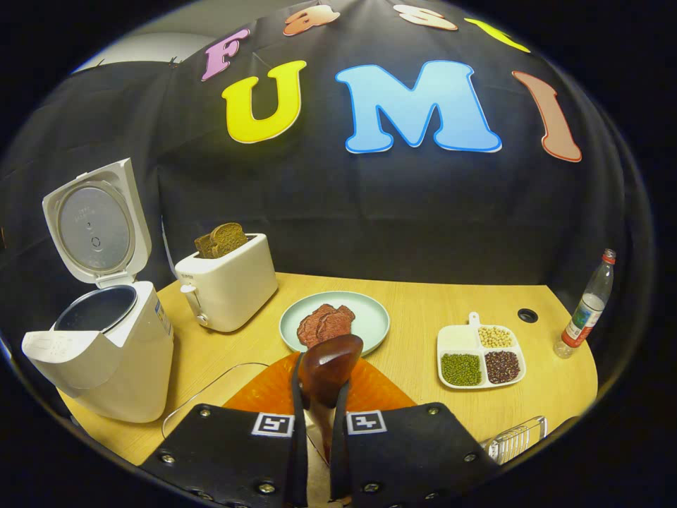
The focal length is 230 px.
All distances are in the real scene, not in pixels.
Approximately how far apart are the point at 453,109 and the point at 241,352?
2.396 feet

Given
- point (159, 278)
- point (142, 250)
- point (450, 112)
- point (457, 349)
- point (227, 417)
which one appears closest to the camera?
point (227, 417)

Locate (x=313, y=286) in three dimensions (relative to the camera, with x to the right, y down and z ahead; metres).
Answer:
(-0.066, 0.099, 0.591)

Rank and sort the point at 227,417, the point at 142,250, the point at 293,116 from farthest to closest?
the point at 293,116
the point at 142,250
the point at 227,417

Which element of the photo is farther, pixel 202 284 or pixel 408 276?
pixel 408 276

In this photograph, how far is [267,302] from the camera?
526 mm

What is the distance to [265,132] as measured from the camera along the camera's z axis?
0.525 meters

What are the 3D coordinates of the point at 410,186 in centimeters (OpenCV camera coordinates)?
(16.5, -17.3, 47.7)

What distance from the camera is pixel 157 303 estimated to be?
0.287 m

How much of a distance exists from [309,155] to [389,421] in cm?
59.0

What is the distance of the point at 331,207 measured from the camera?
56.0 centimetres

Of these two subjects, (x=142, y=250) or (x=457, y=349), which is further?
(x=457, y=349)

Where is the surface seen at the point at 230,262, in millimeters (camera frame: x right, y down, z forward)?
(-202, 18, 390)

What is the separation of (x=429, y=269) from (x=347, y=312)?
24.6cm

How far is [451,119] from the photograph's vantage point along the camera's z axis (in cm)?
37.1

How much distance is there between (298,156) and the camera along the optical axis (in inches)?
20.89

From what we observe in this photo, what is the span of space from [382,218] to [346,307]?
249 mm

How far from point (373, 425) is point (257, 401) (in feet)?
0.174

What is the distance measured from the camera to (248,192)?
61.1cm

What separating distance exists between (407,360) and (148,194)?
1.113m

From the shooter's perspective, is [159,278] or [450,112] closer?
[450,112]

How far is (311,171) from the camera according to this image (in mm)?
537

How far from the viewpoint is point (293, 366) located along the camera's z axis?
4.56 inches
